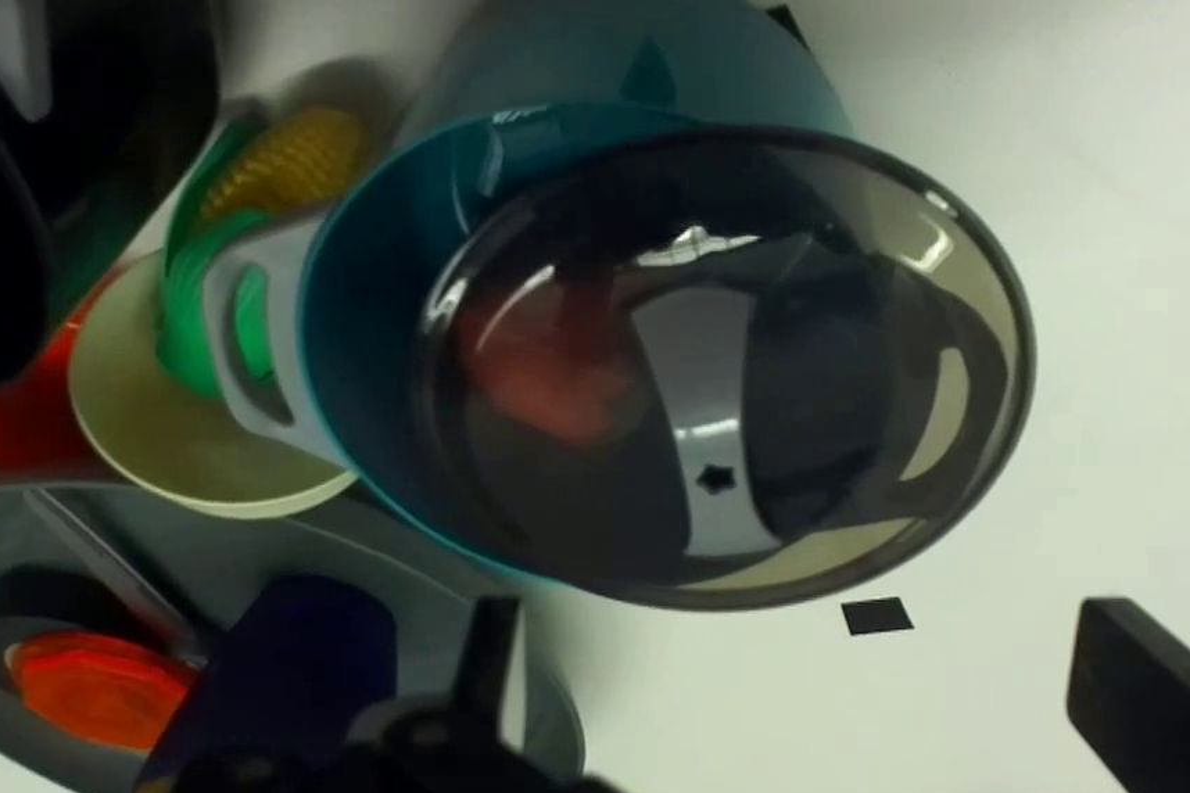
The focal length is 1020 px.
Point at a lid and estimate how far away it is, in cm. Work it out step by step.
Location: (723, 372)
Opposite edges: (418, 368), (1031, 368)
Apparent span = 1031 - 418 = 613 px
True span ≈ 10.5 cm
Distance from the camera = focal length * true span / apparent span = 1020 * 10.5 / 613 = 17.5 cm
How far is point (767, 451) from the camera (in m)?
0.183
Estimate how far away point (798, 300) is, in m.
0.164
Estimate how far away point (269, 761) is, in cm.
10.9
